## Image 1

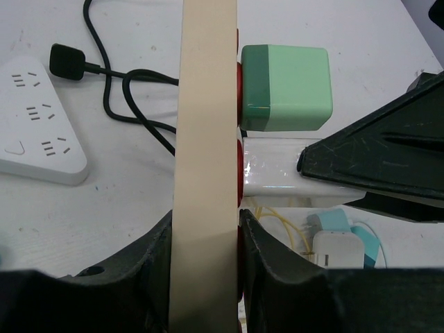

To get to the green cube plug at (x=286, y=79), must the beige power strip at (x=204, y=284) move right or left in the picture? right
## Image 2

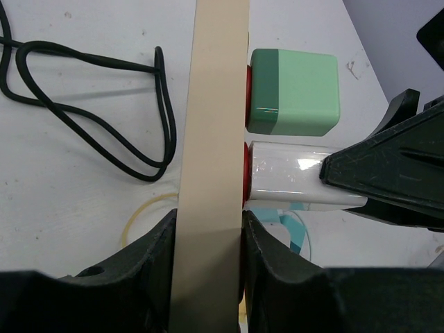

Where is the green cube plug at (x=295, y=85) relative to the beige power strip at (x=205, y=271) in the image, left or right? right
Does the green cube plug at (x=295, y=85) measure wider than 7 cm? nope
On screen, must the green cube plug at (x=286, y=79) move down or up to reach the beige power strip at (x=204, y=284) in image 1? down
